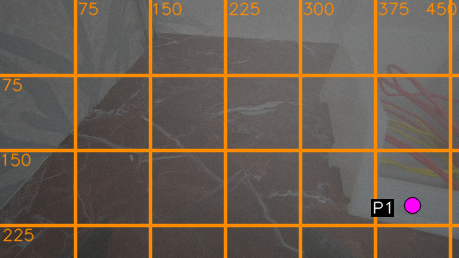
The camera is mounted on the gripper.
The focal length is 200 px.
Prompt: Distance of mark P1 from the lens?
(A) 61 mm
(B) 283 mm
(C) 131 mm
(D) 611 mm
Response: (C) 131 mm

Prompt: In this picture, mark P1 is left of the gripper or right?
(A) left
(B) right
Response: (B) right

